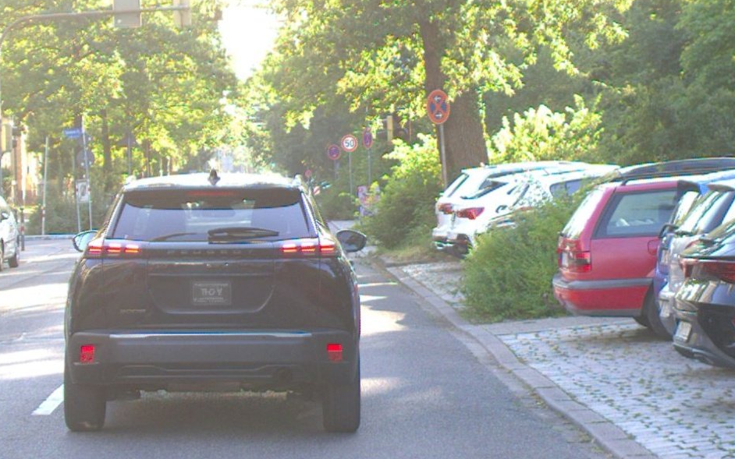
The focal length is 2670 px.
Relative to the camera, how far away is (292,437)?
1546cm

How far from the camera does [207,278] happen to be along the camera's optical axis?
1493 cm

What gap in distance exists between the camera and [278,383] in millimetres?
15028

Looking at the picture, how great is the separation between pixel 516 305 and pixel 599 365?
7.67 metres

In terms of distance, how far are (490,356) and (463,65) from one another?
78.2ft

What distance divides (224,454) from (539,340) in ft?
36.1

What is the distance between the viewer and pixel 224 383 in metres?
14.9

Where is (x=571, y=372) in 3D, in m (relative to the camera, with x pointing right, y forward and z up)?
(1.62, 21.27, -1.13)

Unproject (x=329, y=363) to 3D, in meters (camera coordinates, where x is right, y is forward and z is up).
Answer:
(-0.21, 15.00, -0.75)

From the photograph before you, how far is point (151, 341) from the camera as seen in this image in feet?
48.9

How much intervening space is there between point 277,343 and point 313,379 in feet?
1.06

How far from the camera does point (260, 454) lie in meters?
14.5

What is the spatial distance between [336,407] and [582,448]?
4.68 ft

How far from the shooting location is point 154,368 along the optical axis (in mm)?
14897

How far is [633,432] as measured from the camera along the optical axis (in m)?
16.3

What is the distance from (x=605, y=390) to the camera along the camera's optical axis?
19.7 m

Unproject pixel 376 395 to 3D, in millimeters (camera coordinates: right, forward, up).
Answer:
(62, 18431, -1137)

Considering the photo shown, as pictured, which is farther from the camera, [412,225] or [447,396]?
[412,225]

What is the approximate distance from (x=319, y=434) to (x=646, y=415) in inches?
104
